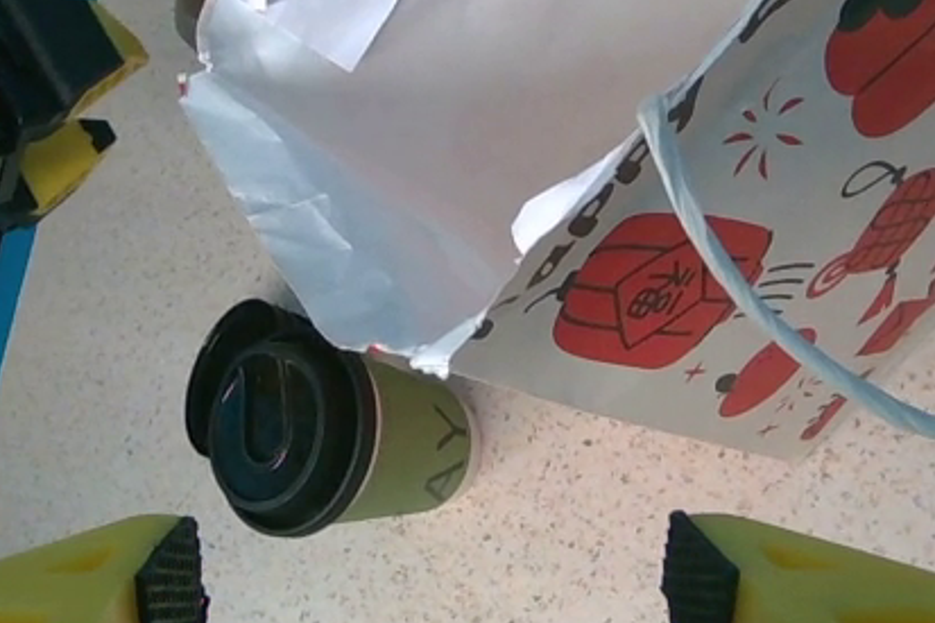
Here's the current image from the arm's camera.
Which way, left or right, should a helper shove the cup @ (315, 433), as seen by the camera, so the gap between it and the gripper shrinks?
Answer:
Right
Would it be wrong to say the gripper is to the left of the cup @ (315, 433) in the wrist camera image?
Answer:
Yes
